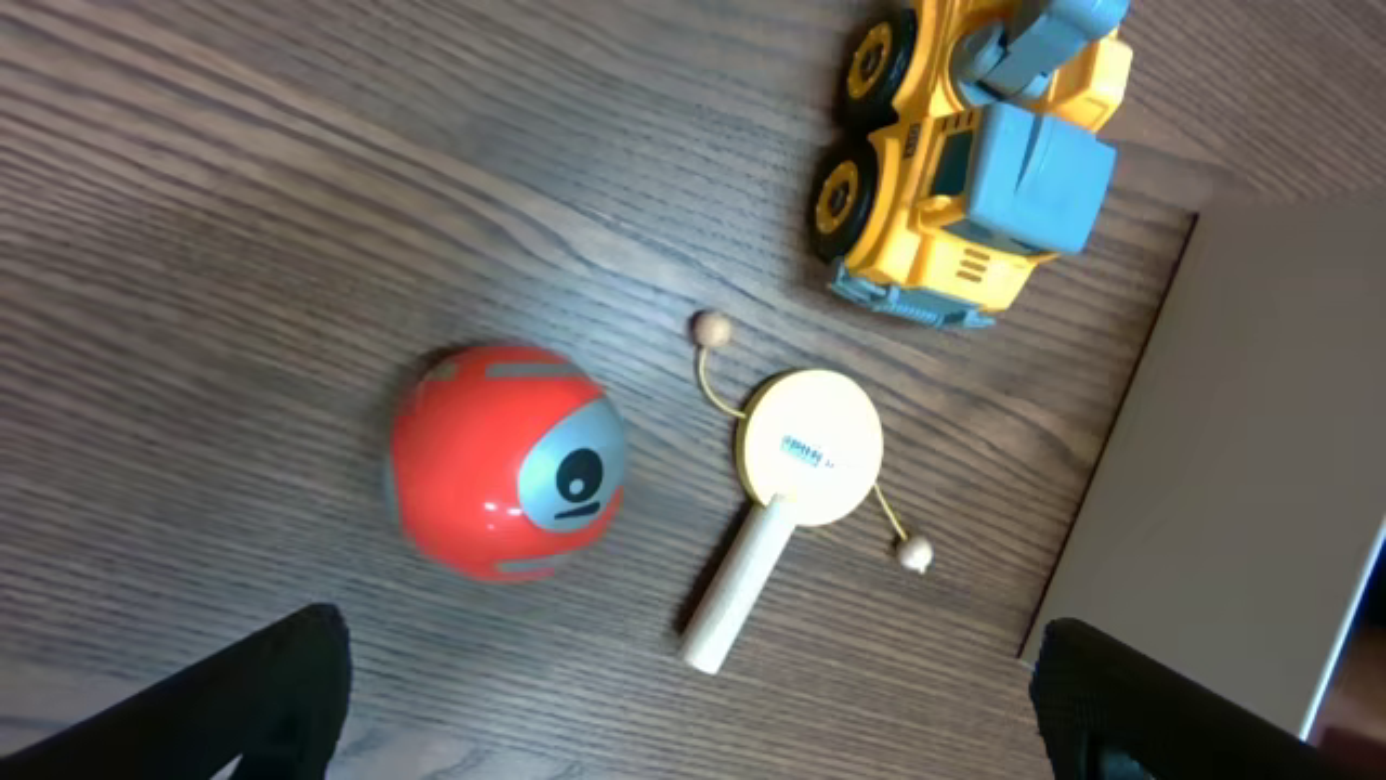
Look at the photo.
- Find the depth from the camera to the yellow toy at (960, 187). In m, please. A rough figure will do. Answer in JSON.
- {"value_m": 0.18}
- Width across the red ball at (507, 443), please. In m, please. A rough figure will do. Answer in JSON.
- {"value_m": 0.05}
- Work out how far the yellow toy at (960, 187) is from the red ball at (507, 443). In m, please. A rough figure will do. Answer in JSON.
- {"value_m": 0.13}
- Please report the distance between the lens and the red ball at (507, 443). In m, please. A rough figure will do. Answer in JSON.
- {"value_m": 0.15}
